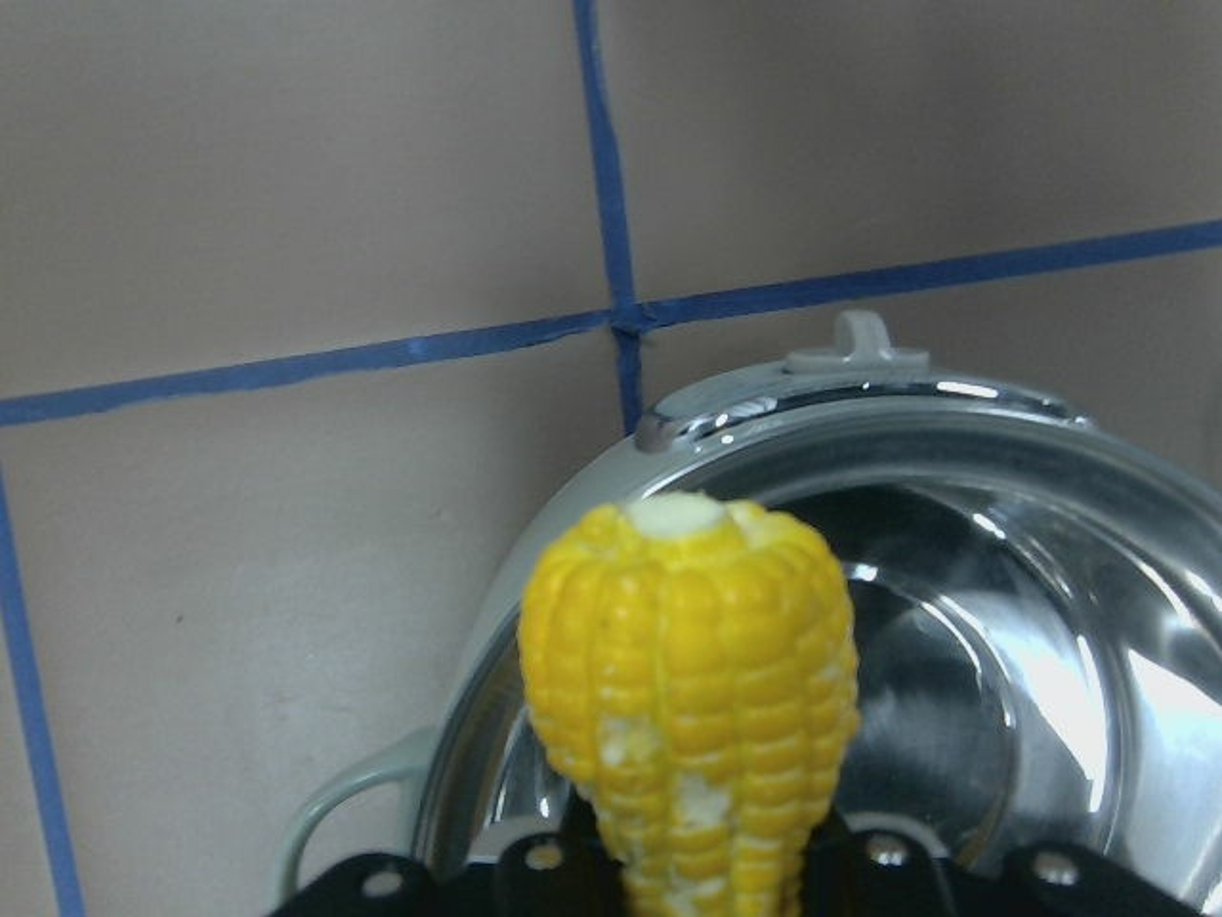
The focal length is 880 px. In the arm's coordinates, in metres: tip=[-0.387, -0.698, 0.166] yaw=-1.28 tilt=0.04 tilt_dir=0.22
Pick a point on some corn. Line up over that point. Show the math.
Corn: pixel (684, 629)
Where the gripper would land: (649, 589)
Offset right in the image ~ -0.003 m
Offset up in the image ~ 0.039 m (measured parallel to the ground, though from here the point appears below the landing spot)
Image right, in the arm's axes = (cos(yaw), sin(yaw)) = (cos(-1.28), sin(-1.28)) = (0.287, -0.958)
Image up, in the arm's axes = (-sin(yaw), cos(yaw)) = (0.958, 0.287)
Move = offset right * image right + offset up * image up = -0.003 * (0.287, -0.958) + 0.039 * (0.958, 0.287) = (0.037, 0.014) m
New position = tip + move = (-0.387, -0.698) + (0.037, 0.014) = (-0.350, -0.684) m
Distance to move = sqrt(0.037**2 + 0.014**2) = 0.040 m
Lined up before the move (within 0.02 m)? 0.040 >= 0.02, so no
